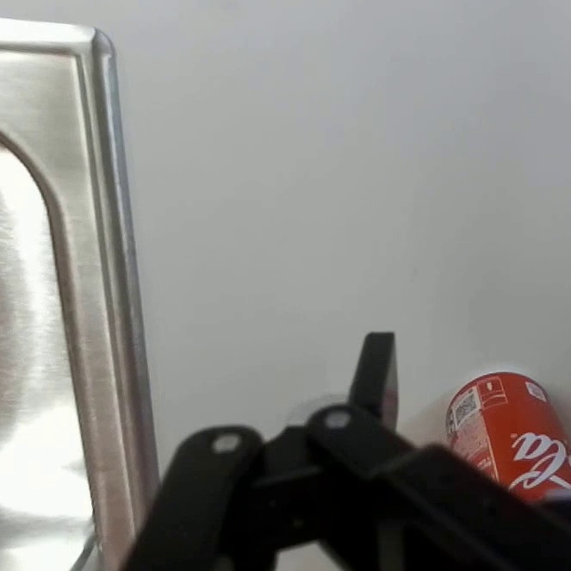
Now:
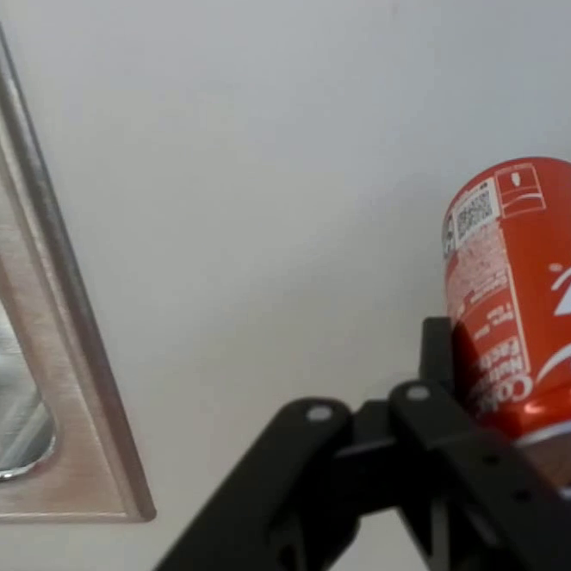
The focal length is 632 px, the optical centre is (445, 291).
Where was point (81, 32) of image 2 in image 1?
[186, 292]
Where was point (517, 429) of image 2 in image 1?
moved
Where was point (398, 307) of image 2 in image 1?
hidden
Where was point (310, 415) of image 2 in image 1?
on the gripper
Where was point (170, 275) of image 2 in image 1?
hidden
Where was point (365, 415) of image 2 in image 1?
on the gripper
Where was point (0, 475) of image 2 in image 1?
out of view
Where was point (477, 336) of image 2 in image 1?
hidden
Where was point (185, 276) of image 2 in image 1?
hidden
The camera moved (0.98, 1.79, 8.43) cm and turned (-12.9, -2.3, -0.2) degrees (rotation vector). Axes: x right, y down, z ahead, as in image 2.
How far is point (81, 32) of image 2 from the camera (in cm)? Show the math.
Match in image 1: (186, 292)
Lens distortion: small
With the camera's turn undone = (186, 292) rotated by (12.9, 2.3, 0.2) degrees = (209, 148)
Shift in x = 209 - 81 = 128 px
Pixels from centre = 209 - 445 = -236 px
Depth = (focal length * move right - pixels from centre * move ahead) / shift = (632 * 0.98 - (-236) * 8.43) / 128 = (619.36 - (-1989.48)) / 128 = 2608.84 / 128 = 20.4 cm
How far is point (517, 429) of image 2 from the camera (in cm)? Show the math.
Match in image 1: it moved, so can't triangulate
Depth ~ 12.5 cm
